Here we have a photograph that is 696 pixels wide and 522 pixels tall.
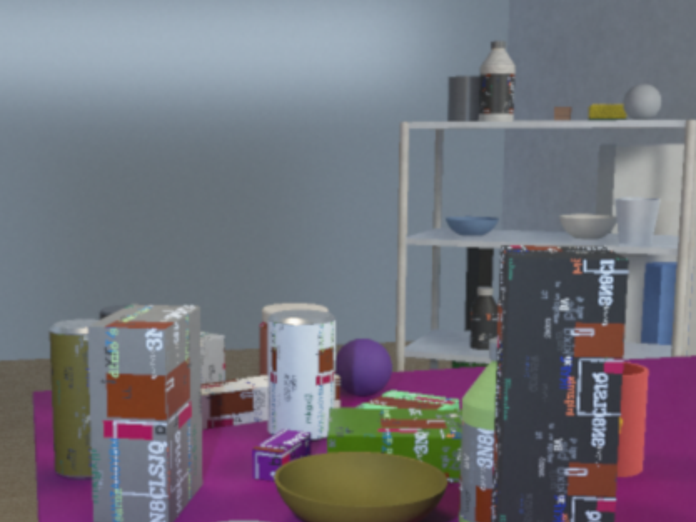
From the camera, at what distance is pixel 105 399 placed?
77.8 centimetres

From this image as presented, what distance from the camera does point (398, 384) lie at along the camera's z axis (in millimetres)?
1271

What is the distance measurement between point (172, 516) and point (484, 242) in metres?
1.329

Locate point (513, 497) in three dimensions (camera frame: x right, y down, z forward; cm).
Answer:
(10.5, 15.1, 67.5)

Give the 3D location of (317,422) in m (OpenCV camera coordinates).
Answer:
(-0.029, 0.157, 1.017)

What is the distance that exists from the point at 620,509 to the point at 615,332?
252 millimetres

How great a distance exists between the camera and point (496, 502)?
2.335 feet

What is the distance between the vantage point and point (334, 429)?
0.921 metres

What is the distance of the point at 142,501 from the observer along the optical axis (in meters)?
0.784

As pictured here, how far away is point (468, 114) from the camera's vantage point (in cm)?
211.5

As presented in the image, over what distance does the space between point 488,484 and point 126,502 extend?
0.271 m

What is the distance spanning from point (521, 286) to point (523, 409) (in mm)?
78

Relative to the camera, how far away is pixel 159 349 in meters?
0.769

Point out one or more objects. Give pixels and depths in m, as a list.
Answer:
- box [279, 452]: 0.894 m
- can [301, 371]: 1.006 m
- ball [363, 367]: 1.174 m

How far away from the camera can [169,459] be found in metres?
0.783
